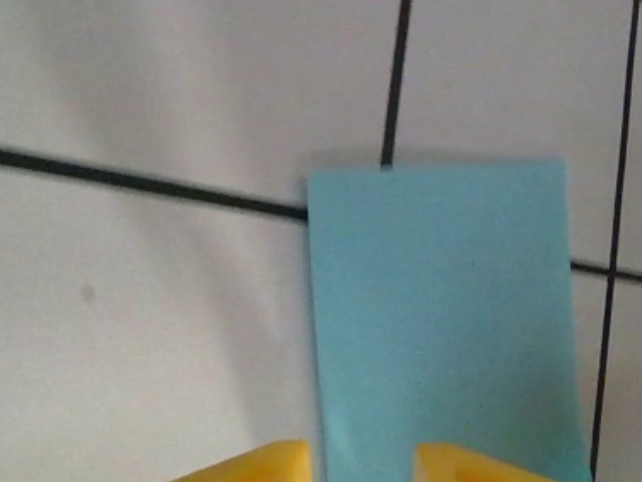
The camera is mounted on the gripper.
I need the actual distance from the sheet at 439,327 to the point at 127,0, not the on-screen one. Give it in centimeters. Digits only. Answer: 11.4
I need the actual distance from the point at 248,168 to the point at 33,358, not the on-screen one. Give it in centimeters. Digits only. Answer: 6.0
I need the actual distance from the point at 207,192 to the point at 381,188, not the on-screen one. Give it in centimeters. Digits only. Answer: 4.8
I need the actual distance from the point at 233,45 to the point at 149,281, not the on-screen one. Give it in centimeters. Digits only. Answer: 5.6
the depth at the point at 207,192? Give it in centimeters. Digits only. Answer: 15.2
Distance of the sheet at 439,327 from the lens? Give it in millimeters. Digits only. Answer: 187
